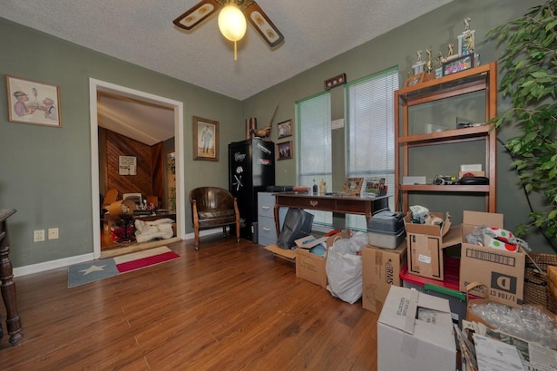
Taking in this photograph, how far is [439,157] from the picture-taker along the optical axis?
1.94 metres

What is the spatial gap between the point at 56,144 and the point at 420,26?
13.8 ft

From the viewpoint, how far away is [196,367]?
1.06 metres

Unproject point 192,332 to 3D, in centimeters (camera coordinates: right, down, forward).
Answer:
(-55, 95, 131)

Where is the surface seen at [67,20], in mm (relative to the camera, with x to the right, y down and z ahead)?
(-2179, -1713, 2100)

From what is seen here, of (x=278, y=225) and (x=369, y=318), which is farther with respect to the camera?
(x=278, y=225)

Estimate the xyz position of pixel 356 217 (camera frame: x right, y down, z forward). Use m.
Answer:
(1.03, 0.41, 2.60)

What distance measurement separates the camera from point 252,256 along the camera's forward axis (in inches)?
102

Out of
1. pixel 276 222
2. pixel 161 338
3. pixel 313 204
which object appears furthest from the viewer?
pixel 276 222

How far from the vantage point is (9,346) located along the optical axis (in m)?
1.22

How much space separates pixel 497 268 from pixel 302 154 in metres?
2.49

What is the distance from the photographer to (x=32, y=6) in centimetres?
194

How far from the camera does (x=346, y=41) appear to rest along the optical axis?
240cm

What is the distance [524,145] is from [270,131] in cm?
300

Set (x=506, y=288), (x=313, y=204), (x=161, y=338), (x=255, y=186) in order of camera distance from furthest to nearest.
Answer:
(x=255, y=186), (x=313, y=204), (x=161, y=338), (x=506, y=288)

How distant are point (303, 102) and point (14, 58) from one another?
3300mm

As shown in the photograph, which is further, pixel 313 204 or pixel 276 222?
pixel 276 222

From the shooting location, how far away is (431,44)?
6.48 feet

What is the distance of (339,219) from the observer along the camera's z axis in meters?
2.71

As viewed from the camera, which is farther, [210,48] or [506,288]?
[210,48]

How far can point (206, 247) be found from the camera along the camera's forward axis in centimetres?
300

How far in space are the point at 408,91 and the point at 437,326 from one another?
6.01 ft

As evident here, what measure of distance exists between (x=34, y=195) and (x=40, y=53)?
1559 mm
